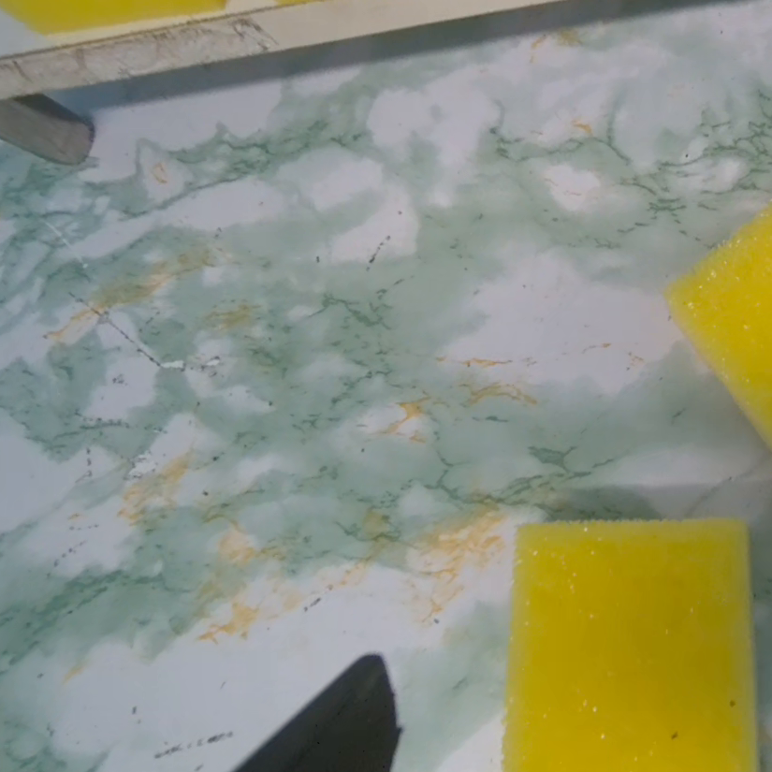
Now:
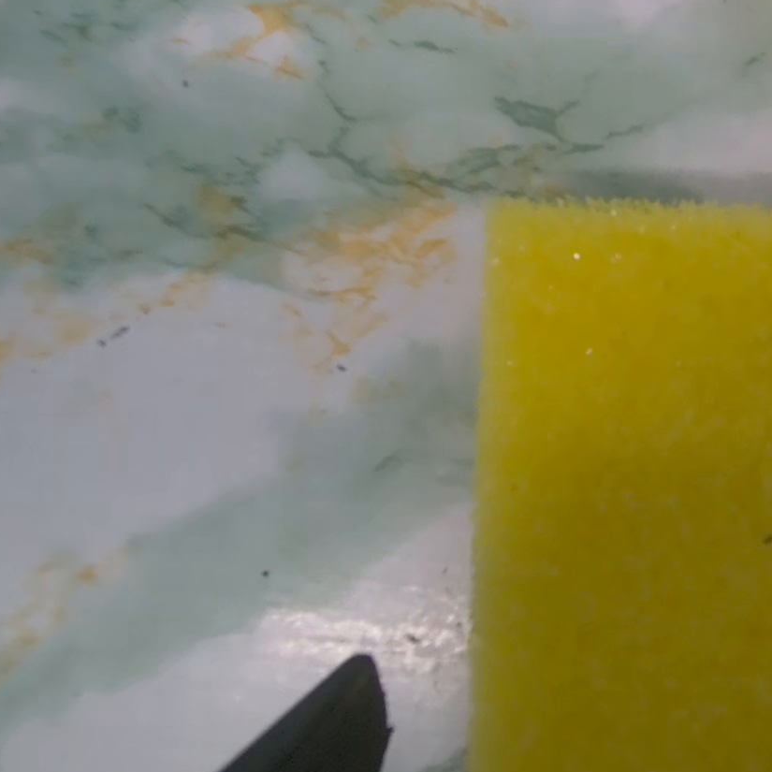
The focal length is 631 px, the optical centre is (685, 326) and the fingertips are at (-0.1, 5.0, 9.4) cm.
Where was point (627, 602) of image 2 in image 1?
out of view
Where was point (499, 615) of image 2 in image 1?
out of view
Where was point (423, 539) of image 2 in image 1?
[478, 736]
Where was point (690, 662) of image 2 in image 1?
out of view
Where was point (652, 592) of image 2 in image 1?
out of view
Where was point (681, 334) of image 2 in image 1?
[623, 601]
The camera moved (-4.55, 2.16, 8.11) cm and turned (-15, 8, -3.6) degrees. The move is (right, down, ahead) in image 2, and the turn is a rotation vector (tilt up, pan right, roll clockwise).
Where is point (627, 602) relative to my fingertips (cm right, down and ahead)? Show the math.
In image 1: out of view, so can't triangulate
Depth by eye ~ 10.3 cm
Right of the camera ~ -1.0 cm
Down from the camera ~ 4.2 cm
Offset = (right, down, depth) - fingertips = (-1.0, 4.2, 10.3) - (-0.1, 5.0, 9.4) = (-0.9, -0.8, 0.9) cm
Between the fingers? maybe
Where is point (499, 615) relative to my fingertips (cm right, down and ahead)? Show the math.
In image 1: out of view, so can't triangulate
Depth by eye ~ 10.2 cm
Right of the camera ~ -3.0 cm
Down from the camera ~ 4.4 cm
Offset = (right, down, depth) - fingertips = (-3.0, 4.4, 10.2) - (-0.1, 5.0, 9.4) = (-2.9, -0.6, 0.8) cm
Between the fingers? maybe
